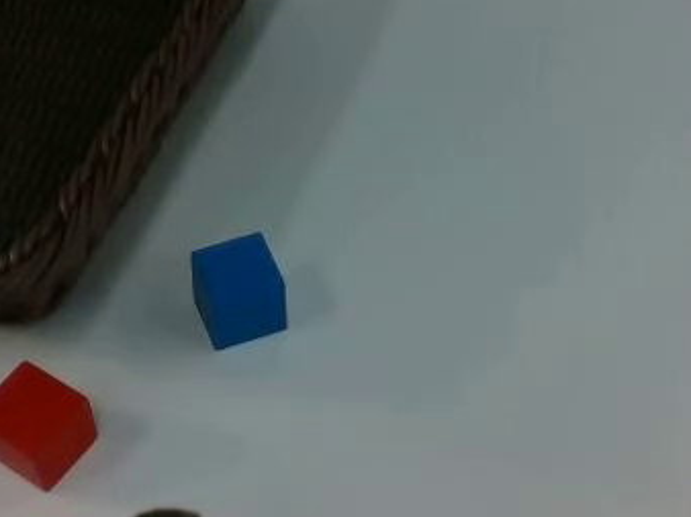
[request] How far away from the viewer does the spot at pixel <655, 193> sit, in cm? Digits only.
[reply] 53.4
[request] Compute the depth difference, the spot at pixel <518, 246> minus the small red cube located at <37, 424>. Give it in cm. Digits only.
[reply] 8.9
[request] How much distance lies between the small blue cube located at <242, 291> and the small red cube located at <37, 424>, point to point, in cm? Digits only.
[reply] 8.9
[request] What depth does the camera see the small blue cube located at <242, 291> at, in cm? Digits only.
[reply] 46.1
[request] Can you tell how much farther the camera is from the spot at pixel <677, 262> than from the spot at pixel <52, 485>, in cm? Digits only.
[reply] 7.2
[request] Distance, the spot at pixel <491, 356> to the spot at pixel <548, 456>, in cm? Digits only.
[reply] 4.6
[request] What's the range from the camera to the spot at pixel <548, 456>, in cm? Digits only.
[reply] 45.1
[request] Distance of the spot at pixel <553, 217> from the lens, in cm? Digits only.
[reply] 52.5
